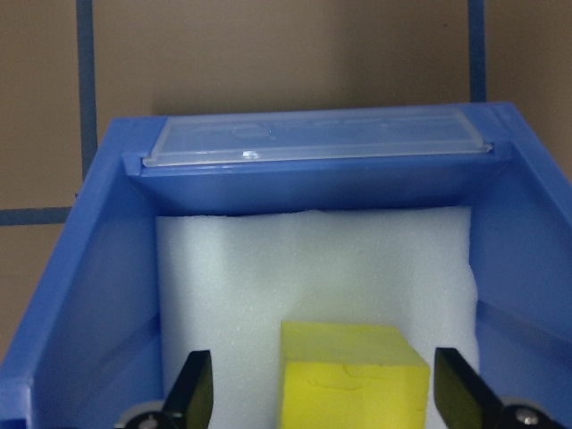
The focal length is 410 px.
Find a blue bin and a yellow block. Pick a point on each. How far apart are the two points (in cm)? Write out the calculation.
Blue bin: pixel (82, 361), depth ≈ 14.7 cm
Yellow block: pixel (352, 375), depth ≈ 16.4 cm
Offset across the image ≈ 9.9 cm
Depth offset = 16.4 - 14.7 = 1.7 cm
Straight-line distance = √(offset across the image² + depth offset²) = √(9.9² + 1.7²) = 10.0 cm
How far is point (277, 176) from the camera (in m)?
0.194
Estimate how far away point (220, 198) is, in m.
0.213
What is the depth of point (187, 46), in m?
0.254
